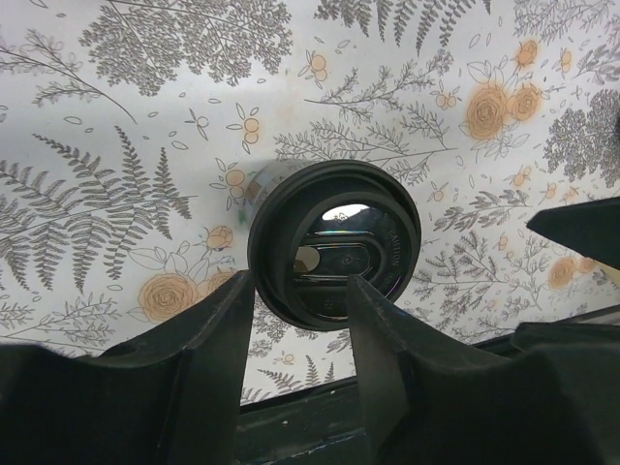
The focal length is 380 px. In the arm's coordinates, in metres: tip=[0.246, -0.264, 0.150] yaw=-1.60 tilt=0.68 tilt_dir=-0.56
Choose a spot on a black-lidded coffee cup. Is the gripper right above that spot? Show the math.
Black-lidded coffee cup: at (332, 220)
Spot straight below the gripper: (287, 269)
Offset right in the picture ~ 0.022 m
Offset up in the picture ~ 0.019 m
Picture right, in the arm's axes = (cos(yaw), sin(yaw)) = (cos(-1.60), sin(-1.60)) = (-0.029, -1.000)
Picture up, in the arm's axes = (-sin(yaw), cos(yaw)) = (1.000, -0.029)
Move = offset right * picture right + offset up * picture up = 0.022 * (-0.029, -1.000) + 0.019 * (1.000, -0.029) = (0.018, -0.023) m
Goal = tip + move = (0.246, -0.264) + (0.018, -0.023) = (0.264, -0.287) m
Distance to move = sqrt(0.018**2 + (-0.023)**2) = 0.029 m
Lined up (within 0.02 m)? 0.029 >= 0.02, so no
